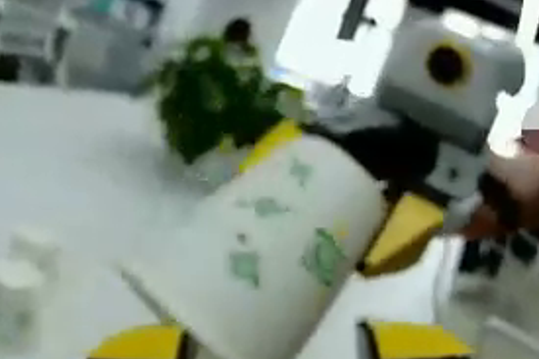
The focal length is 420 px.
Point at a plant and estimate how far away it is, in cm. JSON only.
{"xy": [216, 99], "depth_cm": 76.4}
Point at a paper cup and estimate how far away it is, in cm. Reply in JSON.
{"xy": [247, 275], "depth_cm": 12.1}
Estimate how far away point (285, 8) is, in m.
6.12
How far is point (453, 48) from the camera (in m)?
0.22
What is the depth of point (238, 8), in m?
6.46
